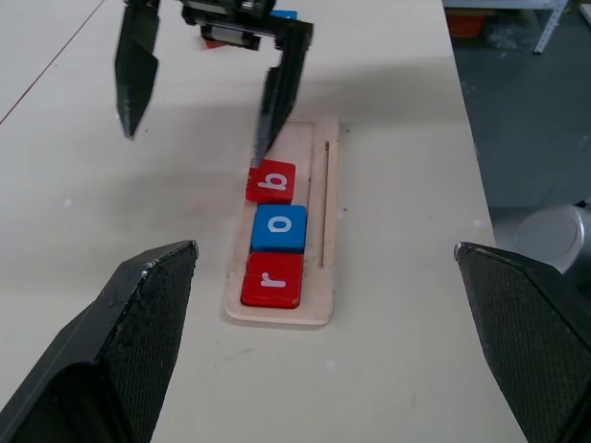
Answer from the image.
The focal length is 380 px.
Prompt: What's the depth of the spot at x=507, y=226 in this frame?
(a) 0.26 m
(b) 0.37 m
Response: (b)

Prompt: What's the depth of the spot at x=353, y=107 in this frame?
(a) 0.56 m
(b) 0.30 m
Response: (b)

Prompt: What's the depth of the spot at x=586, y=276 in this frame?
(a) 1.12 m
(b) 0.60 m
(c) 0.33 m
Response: (c)

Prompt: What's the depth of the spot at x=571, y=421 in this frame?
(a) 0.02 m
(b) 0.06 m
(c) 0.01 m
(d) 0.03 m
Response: (b)

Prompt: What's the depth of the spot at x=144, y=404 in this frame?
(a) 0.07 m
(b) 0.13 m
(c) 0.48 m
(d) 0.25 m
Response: (a)

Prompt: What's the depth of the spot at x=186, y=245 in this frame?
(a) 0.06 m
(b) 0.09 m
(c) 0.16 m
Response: (b)

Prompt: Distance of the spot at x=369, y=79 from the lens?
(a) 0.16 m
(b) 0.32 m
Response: (b)

